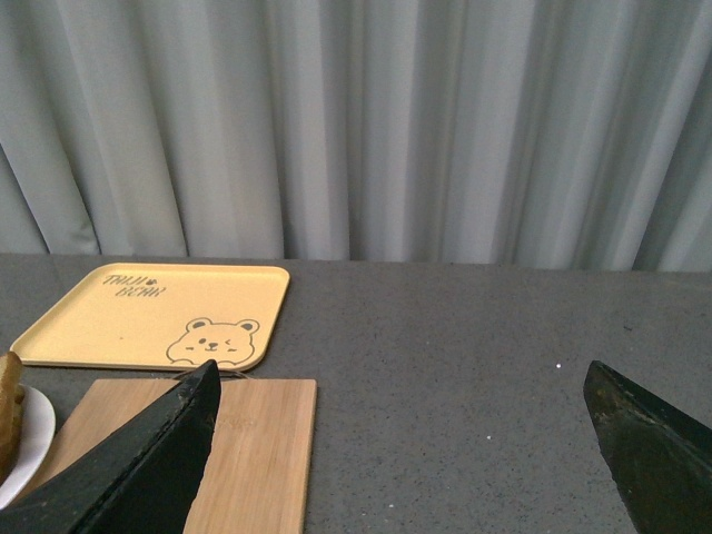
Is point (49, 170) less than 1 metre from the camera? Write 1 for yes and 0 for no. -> 1
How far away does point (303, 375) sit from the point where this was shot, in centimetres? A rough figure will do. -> Around 50 centimetres.
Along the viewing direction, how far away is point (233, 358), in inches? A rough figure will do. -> Estimated at 20 inches.
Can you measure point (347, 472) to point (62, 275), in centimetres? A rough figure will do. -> About 57 centimetres apart.
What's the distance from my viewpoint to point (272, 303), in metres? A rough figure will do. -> Roughly 0.62 metres from the viewpoint.
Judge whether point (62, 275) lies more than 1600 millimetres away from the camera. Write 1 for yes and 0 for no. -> 0
